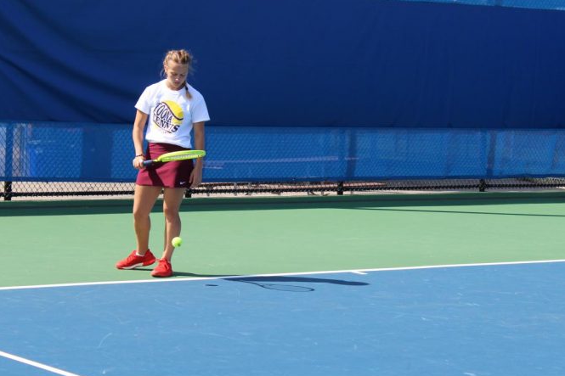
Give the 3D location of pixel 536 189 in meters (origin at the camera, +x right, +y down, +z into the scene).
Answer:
(3.69, 0.02, 17.91)

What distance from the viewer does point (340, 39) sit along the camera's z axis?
14.9m

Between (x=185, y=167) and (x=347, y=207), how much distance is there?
18.4ft

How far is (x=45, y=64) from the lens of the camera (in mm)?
13410

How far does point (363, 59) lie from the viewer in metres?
15.0

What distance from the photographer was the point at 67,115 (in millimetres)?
13547

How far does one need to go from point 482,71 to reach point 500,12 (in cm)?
81

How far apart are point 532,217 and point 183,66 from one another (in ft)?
20.7

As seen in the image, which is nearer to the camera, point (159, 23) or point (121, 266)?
point (121, 266)

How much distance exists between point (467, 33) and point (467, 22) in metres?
0.14

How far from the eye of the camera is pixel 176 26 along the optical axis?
13.9 metres

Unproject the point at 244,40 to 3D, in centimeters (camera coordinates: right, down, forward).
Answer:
(-44, -172, 1437)

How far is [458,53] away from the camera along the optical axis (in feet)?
51.3

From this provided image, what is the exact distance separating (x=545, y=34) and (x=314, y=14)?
3384mm

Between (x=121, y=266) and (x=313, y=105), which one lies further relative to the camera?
(x=313, y=105)

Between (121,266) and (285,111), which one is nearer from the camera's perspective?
(121,266)

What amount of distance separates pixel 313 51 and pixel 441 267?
5.47 metres

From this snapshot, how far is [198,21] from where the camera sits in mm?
14061

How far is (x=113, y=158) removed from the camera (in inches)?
542

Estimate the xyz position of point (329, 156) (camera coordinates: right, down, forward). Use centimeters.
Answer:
(56, -38, 1490)

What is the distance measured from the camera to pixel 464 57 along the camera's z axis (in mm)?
15693
